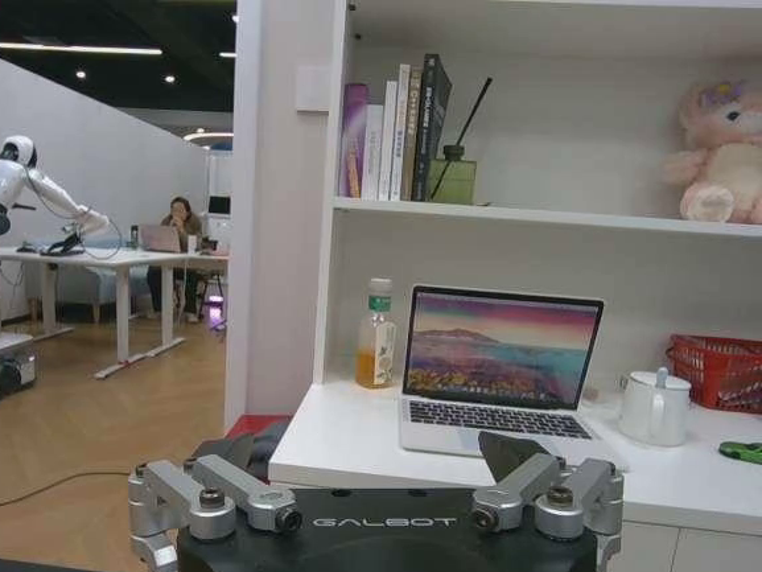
(1) How long is the bottle near (375, 344), measured along its longest visible side (m)?
Solution: about 0.20m
(2) How wide is the bottle near (375, 344) where the fingers would close on it (m)?
Solution: about 0.07m
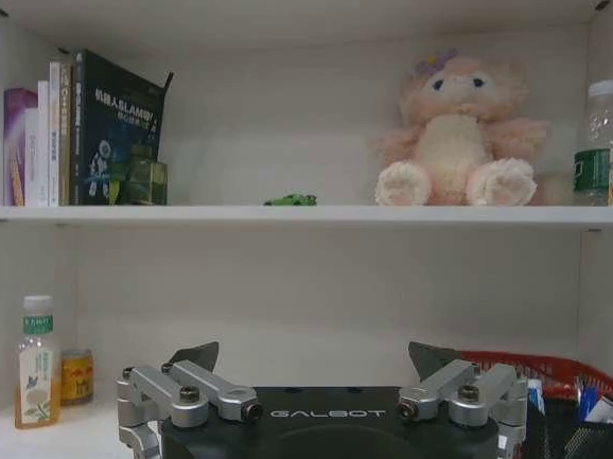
(3) How long is the tall bottle near (38, 389), measured along its longest visible side (m)?
Solution: about 0.20m
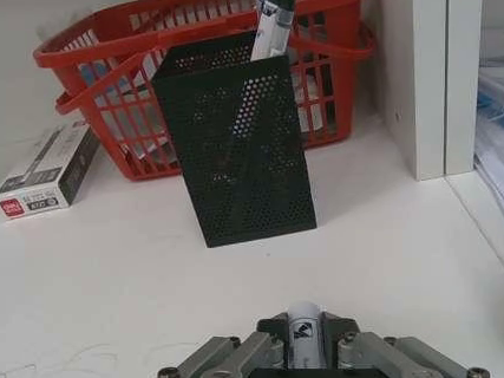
(4) How long is the black perforated metal pen cup near (230, 108), measured along its longest visible side (m)?
Solution: about 0.13m
